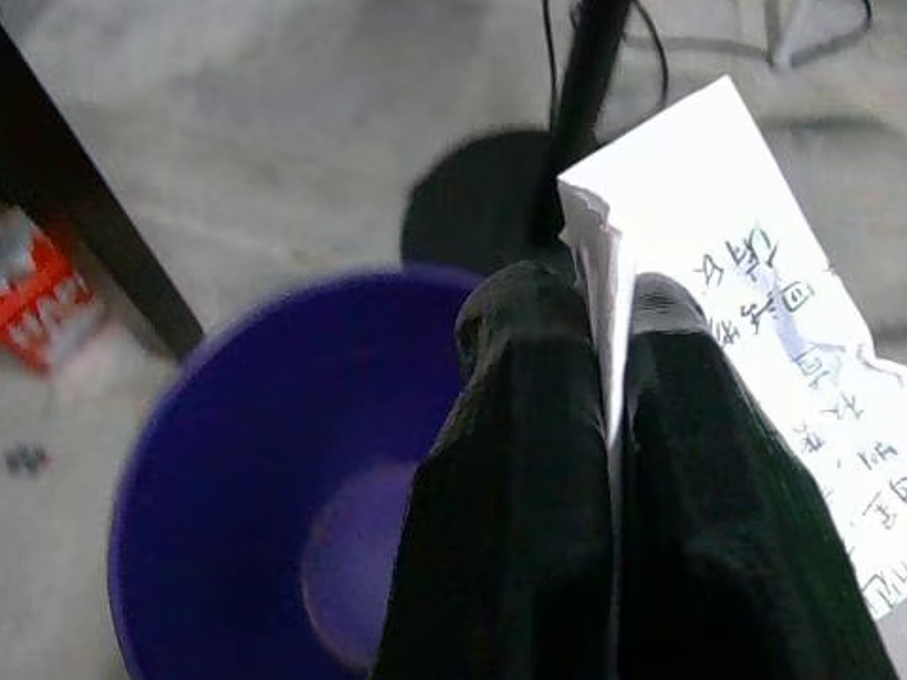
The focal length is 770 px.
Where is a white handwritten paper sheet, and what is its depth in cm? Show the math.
Position in the image: (684, 199)
Opposite edges: (592, 155), (904, 599)
Size in pixels = √((904 − 592)² + (599 − 155)²) = 543 px
Actual size ≈ 7.7 cm
Depth = focal length × actual size ÷ size in pixels = 770 × 7.7 ÷ 543 = 10.9 cm
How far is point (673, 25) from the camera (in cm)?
93.7
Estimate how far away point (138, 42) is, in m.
0.847
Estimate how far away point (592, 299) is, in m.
0.080
